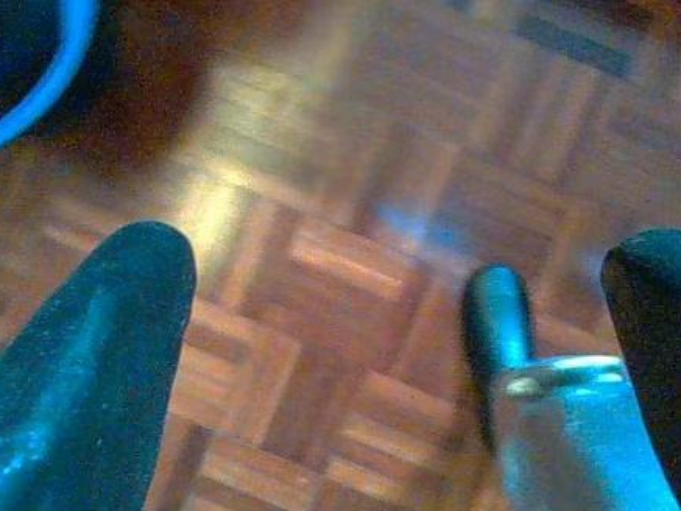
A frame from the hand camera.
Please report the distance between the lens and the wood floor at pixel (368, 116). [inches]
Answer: The depth is 25.2in.
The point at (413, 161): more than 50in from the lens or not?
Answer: No.
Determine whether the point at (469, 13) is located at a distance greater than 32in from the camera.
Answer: No.
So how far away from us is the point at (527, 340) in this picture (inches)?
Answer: Close to 23.7in.
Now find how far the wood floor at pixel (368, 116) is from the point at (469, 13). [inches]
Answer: Around 5.8in.
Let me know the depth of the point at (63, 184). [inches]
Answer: About 25.2in.
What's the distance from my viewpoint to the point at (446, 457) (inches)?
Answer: That's 25.7in.
